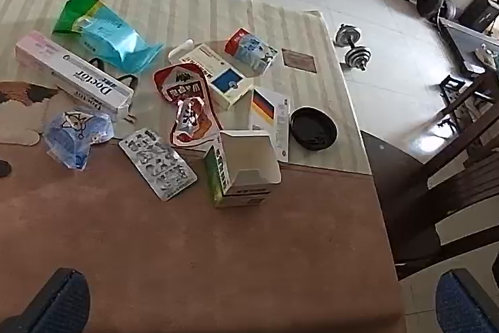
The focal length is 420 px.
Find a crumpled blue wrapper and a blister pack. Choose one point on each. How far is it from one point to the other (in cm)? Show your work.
Crumpled blue wrapper: at (76, 136), depth ≈ 53.9 cm
Blister pack: at (157, 163), depth ≈ 59.2 cm
Offset in the image plane ≈ 11.4 cm
Depth offset = 59.2 - 53.9 = 5.3 cm
Distance = √(offset in the image plane² + depth offset²) = √(11.4² + 5.3²) = 12.6 cm
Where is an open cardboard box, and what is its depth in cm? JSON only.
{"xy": [246, 170], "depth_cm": 56.4}
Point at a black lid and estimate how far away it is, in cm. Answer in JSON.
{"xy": [313, 129], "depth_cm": 75.3}
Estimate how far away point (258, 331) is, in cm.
52.2
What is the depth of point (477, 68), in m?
2.804
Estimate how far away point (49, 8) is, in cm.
66.3
